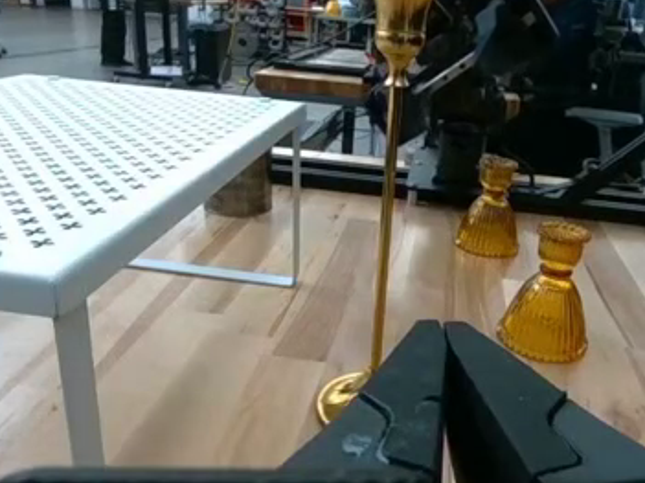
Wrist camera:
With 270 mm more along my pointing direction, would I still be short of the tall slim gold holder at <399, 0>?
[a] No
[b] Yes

[a] No

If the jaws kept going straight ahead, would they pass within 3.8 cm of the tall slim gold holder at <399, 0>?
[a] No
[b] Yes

[a] No

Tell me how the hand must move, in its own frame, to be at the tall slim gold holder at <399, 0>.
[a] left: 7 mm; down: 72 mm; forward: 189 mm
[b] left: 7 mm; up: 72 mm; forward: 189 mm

[b] left: 7 mm; up: 72 mm; forward: 189 mm

